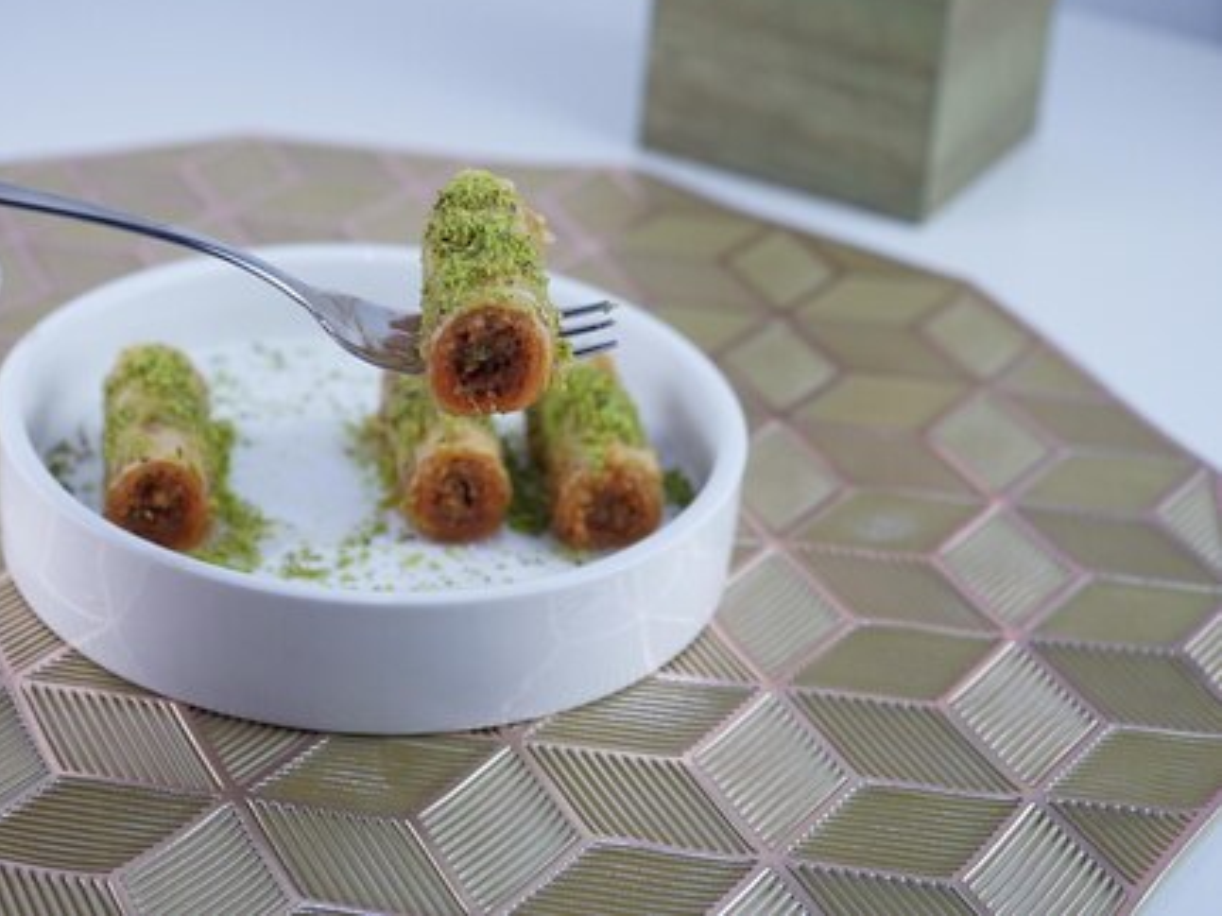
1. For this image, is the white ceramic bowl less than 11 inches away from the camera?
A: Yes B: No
B
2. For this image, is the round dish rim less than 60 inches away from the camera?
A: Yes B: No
A
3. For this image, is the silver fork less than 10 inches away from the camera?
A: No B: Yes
A
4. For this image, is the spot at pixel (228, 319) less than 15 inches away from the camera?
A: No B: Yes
A
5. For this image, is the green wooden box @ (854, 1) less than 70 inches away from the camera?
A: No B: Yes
B
